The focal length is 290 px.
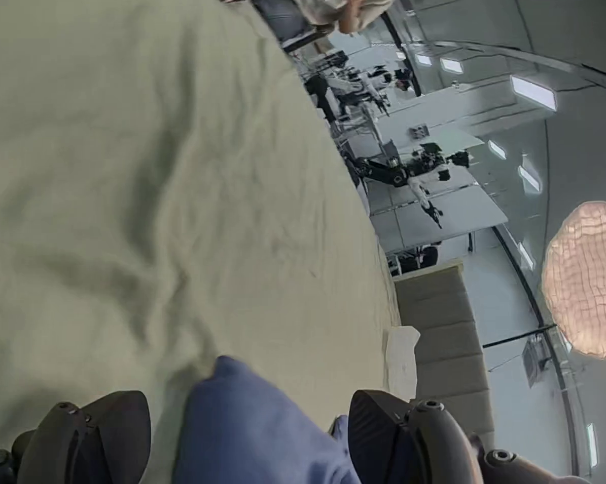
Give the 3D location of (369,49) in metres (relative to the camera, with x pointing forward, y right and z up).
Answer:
(5.774, 1.735, 4.498)

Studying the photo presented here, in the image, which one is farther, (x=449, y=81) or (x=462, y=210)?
(x=449, y=81)

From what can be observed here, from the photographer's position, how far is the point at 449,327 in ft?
3.655

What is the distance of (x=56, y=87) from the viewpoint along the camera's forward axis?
9.9 cm

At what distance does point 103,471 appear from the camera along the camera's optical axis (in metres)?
0.052

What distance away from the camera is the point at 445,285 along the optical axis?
128.0 centimetres

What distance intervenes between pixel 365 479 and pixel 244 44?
1.902ft

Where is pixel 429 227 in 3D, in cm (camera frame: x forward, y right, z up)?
(312.4, 144.6, 18.7)

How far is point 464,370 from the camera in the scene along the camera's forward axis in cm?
94.5

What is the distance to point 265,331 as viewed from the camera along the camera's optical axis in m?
0.223

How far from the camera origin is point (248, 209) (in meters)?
0.258

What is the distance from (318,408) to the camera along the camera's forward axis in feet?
0.902

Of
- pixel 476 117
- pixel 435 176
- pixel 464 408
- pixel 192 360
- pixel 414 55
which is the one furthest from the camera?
pixel 414 55

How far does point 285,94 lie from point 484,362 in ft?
3.740

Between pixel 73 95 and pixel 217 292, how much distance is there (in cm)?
15.3

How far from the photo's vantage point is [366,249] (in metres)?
0.898

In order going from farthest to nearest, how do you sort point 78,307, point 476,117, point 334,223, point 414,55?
point 414,55, point 476,117, point 334,223, point 78,307

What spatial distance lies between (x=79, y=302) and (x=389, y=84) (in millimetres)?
4343

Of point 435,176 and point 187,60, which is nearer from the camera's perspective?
point 187,60

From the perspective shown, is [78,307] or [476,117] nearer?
[78,307]

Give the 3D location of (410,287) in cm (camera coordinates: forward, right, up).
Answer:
(137.0, 53.7, -21.7)

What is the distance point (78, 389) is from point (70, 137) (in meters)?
0.119

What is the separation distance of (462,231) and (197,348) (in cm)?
319.0
